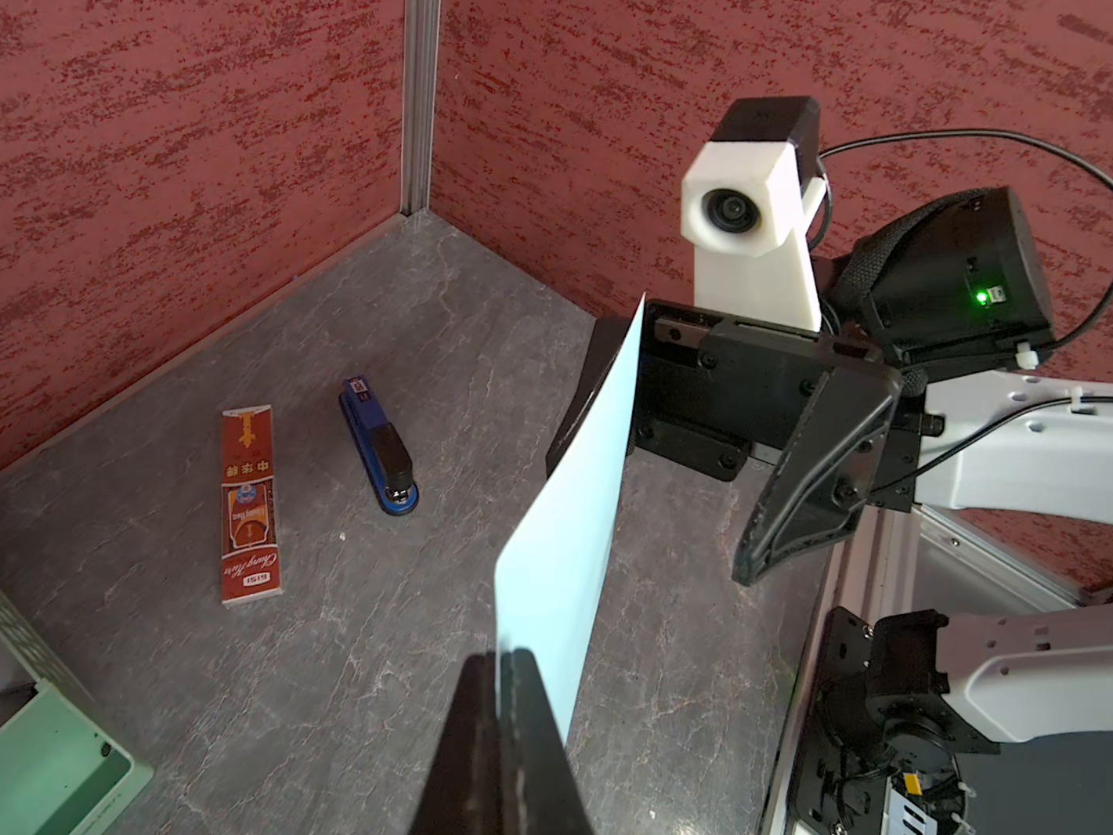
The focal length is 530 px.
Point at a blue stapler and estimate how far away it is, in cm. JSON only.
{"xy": [381, 449], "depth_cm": 52.9}
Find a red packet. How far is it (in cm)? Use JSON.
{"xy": [251, 553], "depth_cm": 48.3}
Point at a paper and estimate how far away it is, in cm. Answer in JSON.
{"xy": [554, 560], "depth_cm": 11.9}
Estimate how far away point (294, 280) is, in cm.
72.6
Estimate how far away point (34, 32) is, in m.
0.384
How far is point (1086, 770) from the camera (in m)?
0.506
